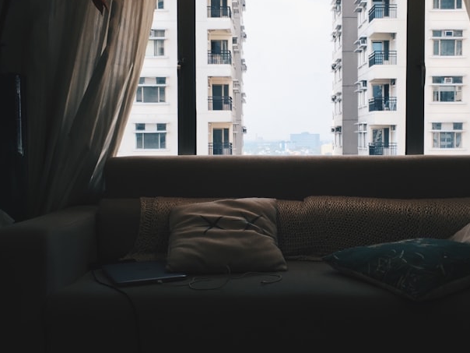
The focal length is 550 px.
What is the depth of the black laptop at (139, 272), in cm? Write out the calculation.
Opposite edges: (110, 281), (185, 274)
Actual size ≈ 28.3 cm
Size in pixels = sqrt((185 - 110)^2 + (281 - 274)^2) = 75 px
Depth = focal length * actual size / size in pixels = 550 * 28.3 / 75 = 207.5 cm
